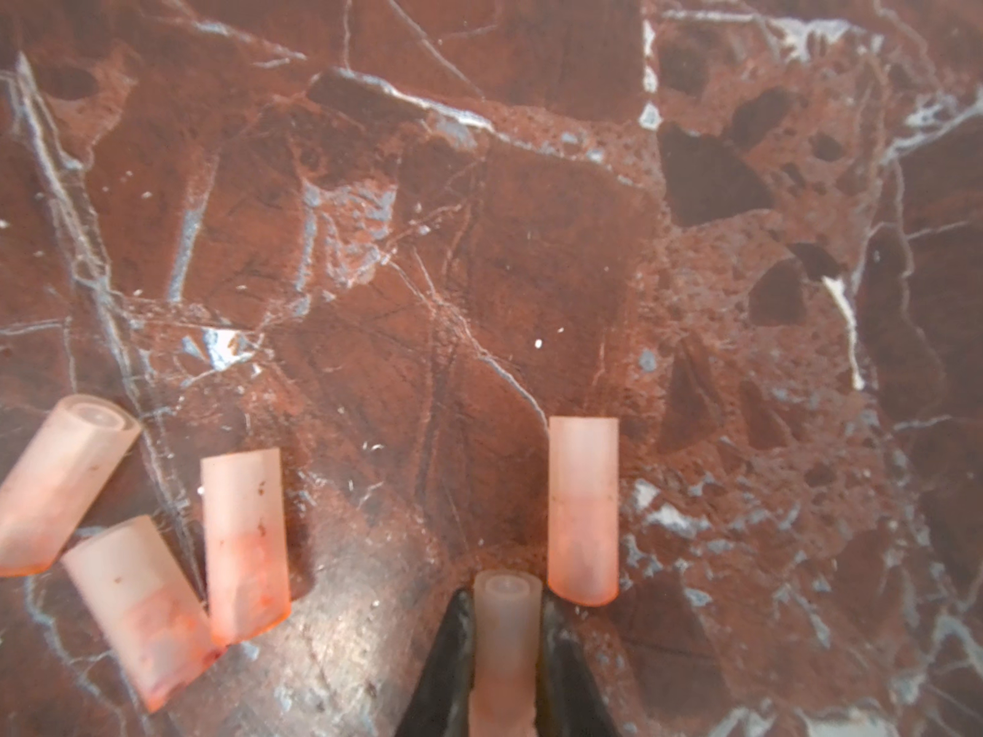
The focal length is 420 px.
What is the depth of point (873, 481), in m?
0.101
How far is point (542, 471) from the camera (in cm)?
10.1
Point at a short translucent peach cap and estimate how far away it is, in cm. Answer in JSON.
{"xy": [131, 584], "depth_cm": 8.9}
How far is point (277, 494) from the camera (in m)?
0.096
